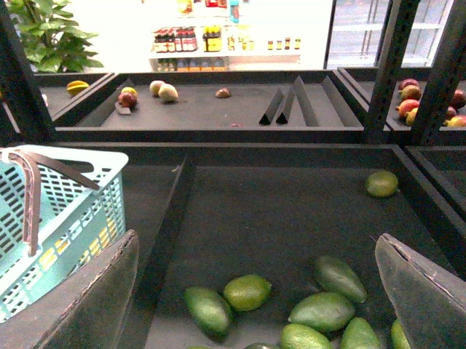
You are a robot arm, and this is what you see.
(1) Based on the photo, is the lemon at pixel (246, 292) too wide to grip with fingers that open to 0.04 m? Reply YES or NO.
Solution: YES.
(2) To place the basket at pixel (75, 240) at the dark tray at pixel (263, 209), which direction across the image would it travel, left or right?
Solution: Right.
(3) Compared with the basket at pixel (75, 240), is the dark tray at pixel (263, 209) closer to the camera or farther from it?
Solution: Farther.
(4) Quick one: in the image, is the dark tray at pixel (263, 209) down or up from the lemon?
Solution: Up.
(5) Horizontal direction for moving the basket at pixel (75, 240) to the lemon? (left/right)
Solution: Right.
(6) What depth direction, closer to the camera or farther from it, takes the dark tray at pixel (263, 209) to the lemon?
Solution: Closer.
